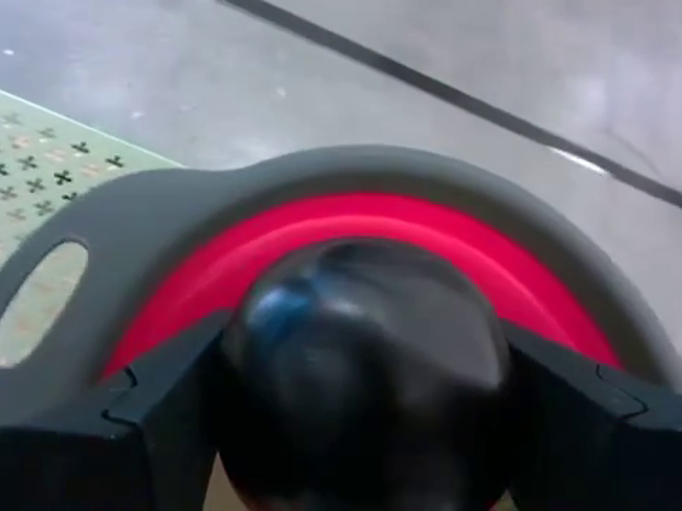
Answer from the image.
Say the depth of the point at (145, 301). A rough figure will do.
The depth is 13 cm.
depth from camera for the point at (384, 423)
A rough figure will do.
Roughly 7 cm from the viewpoint.
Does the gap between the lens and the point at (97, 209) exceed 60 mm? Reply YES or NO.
YES
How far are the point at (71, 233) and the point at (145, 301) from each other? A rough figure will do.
The distance is about 3 cm.
